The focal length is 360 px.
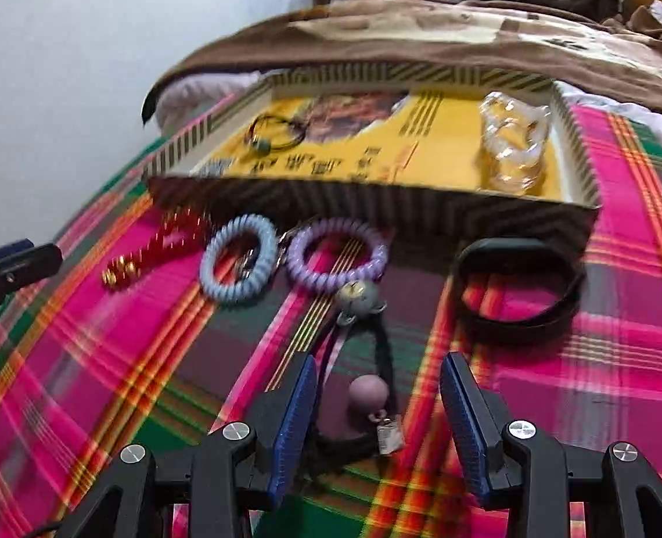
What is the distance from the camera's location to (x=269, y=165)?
0.28 m

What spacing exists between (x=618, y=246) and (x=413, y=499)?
178 mm

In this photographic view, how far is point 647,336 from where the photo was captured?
12.0cm

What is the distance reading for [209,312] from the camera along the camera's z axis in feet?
0.61

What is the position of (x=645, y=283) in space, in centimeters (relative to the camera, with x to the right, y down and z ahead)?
(17.0, 0.8, 13.9)

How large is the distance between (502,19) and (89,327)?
128.5cm

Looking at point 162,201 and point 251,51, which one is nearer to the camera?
point 162,201

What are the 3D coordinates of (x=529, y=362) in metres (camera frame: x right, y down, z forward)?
(0.083, 0.040, 0.131)

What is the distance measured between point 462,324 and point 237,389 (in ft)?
0.35

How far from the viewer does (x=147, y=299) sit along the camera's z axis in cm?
20.5

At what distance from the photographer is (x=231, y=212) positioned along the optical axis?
0.800ft

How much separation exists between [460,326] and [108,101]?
5.083 ft

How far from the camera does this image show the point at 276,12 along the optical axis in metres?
1.79

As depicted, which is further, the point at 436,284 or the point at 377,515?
the point at 436,284

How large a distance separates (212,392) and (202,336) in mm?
34

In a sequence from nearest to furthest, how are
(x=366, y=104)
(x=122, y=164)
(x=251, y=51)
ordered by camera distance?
(x=366, y=104)
(x=251, y=51)
(x=122, y=164)

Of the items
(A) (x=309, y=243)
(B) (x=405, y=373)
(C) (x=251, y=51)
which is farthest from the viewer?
(C) (x=251, y=51)

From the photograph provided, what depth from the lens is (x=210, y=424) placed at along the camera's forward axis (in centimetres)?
14.1

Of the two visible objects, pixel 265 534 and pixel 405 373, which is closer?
pixel 265 534

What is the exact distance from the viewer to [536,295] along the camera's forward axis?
0.500 feet

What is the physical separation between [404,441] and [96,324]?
20.2cm

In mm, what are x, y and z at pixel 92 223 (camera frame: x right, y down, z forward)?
(-239, -44, 297)

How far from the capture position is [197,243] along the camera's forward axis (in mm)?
226
